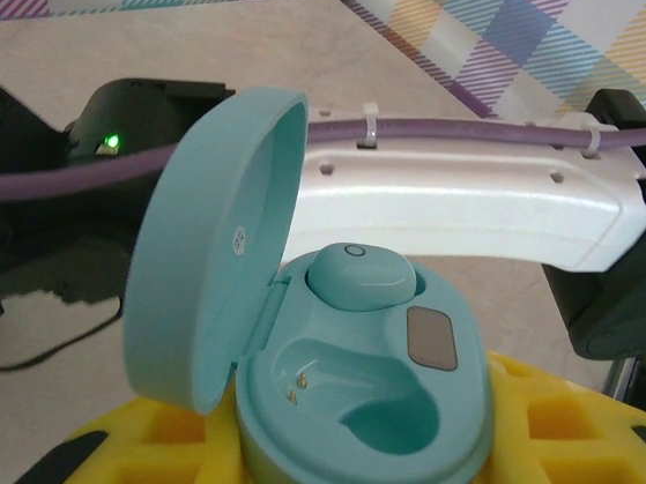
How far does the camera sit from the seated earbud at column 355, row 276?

8.4cm

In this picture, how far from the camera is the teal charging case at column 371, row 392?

7.1cm

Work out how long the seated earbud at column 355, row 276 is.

2.1cm

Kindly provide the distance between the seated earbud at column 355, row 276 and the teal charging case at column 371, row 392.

2.1cm

